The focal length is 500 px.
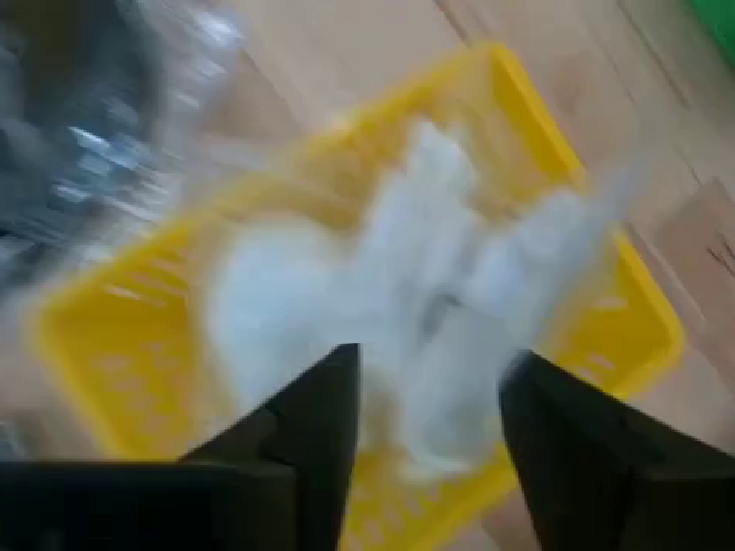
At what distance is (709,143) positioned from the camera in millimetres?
216

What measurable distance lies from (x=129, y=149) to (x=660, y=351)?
7.46 inches

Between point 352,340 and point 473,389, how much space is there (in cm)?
3.4

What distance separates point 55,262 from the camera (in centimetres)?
17.5

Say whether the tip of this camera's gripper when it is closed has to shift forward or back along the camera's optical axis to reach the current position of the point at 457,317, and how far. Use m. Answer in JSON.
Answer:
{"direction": "forward", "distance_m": 0.020}

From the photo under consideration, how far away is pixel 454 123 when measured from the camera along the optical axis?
0.478 ft

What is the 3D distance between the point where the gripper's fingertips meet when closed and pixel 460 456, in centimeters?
4.0

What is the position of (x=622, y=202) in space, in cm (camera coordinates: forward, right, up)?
(20.9, 11.0, 3.1)

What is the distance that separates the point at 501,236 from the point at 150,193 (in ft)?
0.42

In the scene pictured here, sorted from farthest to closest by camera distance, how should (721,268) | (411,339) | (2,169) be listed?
(721,268), (2,169), (411,339)

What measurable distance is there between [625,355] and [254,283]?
118 millimetres

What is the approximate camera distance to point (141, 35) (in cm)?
17.8

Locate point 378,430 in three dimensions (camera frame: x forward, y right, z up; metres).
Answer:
(0.134, 0.003, -0.042)

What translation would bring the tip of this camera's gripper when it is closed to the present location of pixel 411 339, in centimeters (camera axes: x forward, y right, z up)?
(2.0, -0.3, 0.2)

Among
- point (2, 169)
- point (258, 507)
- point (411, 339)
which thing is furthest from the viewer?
point (2, 169)

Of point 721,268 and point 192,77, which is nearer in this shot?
point 192,77

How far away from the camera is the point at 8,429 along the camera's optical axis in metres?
0.18

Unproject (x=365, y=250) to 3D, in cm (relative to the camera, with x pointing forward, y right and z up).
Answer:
(13.3, 0.0, 0.7)

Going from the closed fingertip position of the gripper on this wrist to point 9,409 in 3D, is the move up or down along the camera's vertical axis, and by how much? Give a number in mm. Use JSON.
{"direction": "down", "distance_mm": 28}

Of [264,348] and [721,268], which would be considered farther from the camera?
[721,268]

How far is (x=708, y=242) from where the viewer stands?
0.21 metres

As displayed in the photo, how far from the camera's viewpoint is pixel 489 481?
0.449ft

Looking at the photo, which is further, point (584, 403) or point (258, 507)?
point (584, 403)

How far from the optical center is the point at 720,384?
0.21 metres

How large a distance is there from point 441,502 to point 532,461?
0.205 ft

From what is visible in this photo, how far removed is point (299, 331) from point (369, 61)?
122mm

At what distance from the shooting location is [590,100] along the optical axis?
0.21m
